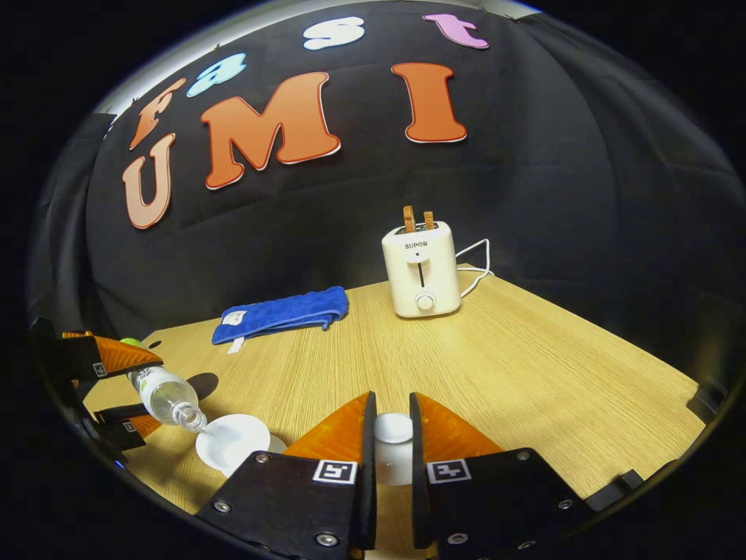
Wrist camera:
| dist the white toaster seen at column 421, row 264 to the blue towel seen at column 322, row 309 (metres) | 0.248 |
